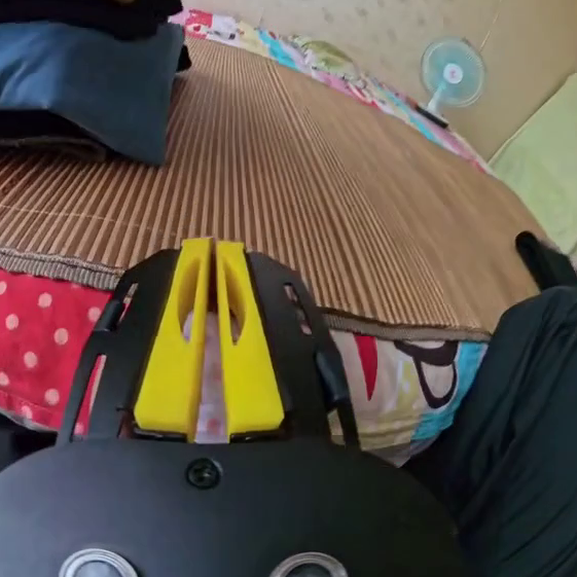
camera to point (42,426) distance pls
Answer: 13.5 cm
camera to point (354,12) distance pls
Answer: 132.6 cm
camera to point (447,422) distance pls
Answer: 32.6 cm
camera to point (343,330) distance pls
Answer: 26.6 cm
camera to point (336,16) distance pls
Answer: 134.5 cm
camera to point (389,402) distance pls
Answer: 26.8 cm
depth of point (367,96)
Answer: 119.6 cm
